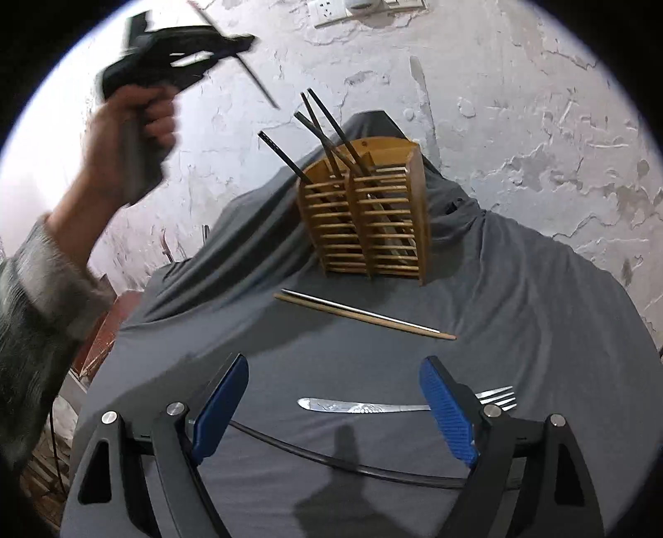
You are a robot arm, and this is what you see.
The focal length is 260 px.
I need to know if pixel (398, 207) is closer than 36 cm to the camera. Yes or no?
yes
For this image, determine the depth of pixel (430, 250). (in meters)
about 0.332 m
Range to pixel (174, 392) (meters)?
about 0.219 m
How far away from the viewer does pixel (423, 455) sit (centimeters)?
about 12.8 cm
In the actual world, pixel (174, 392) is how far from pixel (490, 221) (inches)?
about 18.9 in
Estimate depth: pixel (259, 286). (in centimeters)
about 36.0 cm
